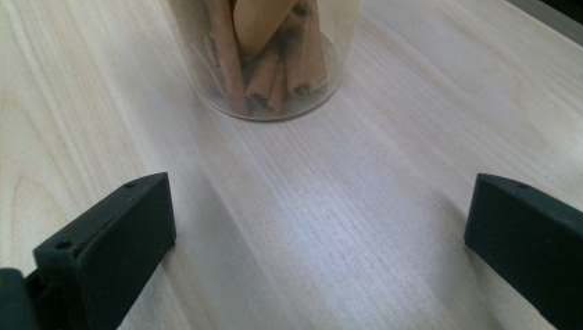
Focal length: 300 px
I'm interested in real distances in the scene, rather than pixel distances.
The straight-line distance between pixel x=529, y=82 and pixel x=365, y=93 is 7 cm.
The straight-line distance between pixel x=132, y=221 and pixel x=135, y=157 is 5 cm.
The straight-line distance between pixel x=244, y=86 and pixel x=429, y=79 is 8 cm.
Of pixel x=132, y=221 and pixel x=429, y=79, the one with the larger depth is pixel x=429, y=79.
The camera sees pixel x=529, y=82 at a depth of 13 cm.
